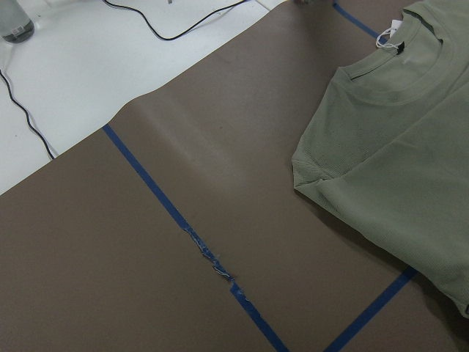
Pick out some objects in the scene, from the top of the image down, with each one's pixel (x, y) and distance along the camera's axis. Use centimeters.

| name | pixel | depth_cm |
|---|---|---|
| blue tape strip | [341, 11] | 53.9 |
| gray cylindrical object | [16, 26] | 69.6 |
| green t-shirt | [385, 150] | 43.0 |
| blue tape strip | [346, 335] | 34.8 |

